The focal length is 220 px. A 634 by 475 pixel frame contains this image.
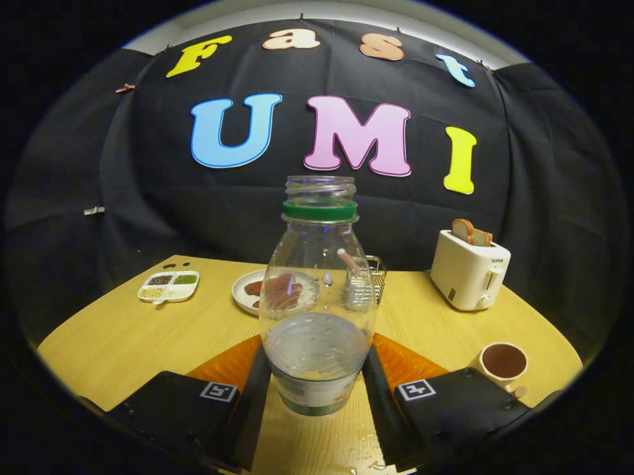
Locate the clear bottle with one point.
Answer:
[318, 297]

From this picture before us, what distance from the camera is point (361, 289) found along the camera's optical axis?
0.09 metres

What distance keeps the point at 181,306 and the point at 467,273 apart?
0.61m

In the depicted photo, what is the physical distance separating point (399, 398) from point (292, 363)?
0.177 ft

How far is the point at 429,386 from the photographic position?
5.9 cm

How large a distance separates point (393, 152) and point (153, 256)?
3.223 feet

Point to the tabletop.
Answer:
(116,336)

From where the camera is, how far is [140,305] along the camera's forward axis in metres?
0.34

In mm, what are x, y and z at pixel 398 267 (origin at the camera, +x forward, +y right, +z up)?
(701, 281, -117)

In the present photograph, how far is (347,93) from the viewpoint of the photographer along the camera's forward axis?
55.3cm

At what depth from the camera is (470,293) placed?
35.9cm

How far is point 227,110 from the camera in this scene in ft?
1.79

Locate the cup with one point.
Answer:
(502, 363)

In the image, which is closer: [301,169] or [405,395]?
[405,395]

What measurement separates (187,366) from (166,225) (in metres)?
0.64

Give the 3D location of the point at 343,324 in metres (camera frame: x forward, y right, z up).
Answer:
(0.087, 0.011, -0.043)

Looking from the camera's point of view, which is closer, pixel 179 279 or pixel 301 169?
pixel 179 279

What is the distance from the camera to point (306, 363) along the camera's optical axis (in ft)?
0.28

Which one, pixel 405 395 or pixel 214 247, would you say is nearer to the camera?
pixel 405 395

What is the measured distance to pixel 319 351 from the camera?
0.281ft

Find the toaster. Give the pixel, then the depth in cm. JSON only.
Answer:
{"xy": [470, 271], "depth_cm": 35.5}
